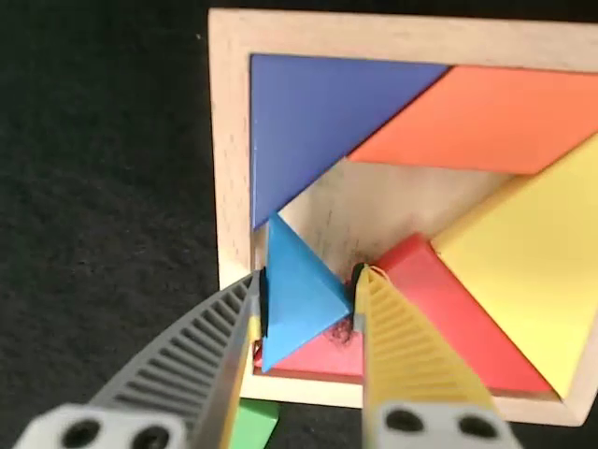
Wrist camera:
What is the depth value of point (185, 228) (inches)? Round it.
5 inches
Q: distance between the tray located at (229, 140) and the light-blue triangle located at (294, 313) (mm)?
52 millimetres
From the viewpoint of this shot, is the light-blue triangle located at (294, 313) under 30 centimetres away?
yes
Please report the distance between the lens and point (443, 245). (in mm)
119 millimetres
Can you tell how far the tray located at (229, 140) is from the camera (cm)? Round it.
11 centimetres
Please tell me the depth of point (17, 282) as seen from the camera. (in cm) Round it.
14 centimetres
